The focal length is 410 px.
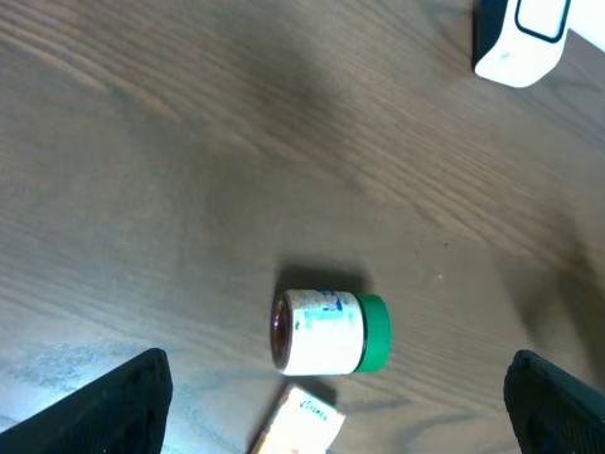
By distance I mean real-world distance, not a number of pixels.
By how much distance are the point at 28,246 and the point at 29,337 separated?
6.5 cm

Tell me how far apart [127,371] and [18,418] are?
0.289 m

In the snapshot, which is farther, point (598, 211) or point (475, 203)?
point (598, 211)

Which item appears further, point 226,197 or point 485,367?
point 485,367

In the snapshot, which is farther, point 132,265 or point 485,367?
point 485,367

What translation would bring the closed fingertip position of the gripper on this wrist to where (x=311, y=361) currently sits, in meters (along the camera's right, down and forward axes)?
(0.001, 0.067, 0.213)

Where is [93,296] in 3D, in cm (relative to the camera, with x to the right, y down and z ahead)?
(-15.8, 5.3, 32.3)

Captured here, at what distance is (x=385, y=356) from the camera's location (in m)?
0.325

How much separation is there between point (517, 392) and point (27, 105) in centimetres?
37.4

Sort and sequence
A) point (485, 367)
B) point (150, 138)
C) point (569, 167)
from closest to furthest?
point (150, 138) < point (485, 367) < point (569, 167)

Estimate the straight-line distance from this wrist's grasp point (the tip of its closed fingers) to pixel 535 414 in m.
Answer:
0.044

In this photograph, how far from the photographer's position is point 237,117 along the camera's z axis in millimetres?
377

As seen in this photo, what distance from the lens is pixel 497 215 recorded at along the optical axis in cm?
45.9

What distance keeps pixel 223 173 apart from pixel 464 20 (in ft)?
1.161

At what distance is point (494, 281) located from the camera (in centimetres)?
44.5

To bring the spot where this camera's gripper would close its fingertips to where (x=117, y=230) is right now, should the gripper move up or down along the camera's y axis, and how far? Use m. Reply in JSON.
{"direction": "up", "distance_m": 0.031}

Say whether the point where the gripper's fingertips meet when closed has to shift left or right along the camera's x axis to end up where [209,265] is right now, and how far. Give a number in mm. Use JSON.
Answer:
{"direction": "left", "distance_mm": 84}

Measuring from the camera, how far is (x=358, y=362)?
320mm

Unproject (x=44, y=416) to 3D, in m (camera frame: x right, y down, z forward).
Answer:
(-0.041, 0.030, 0.068)

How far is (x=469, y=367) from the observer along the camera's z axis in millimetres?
420

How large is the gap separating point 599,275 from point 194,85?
53.2cm

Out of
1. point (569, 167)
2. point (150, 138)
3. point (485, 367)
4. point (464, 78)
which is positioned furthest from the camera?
point (569, 167)

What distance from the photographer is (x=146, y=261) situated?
1.109ft

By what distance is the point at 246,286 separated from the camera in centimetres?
36.0

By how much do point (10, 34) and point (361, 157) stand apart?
30.4 centimetres

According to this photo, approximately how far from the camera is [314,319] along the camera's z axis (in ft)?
1.003

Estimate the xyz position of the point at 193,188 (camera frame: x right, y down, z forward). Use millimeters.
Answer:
(-92, -33, 357)
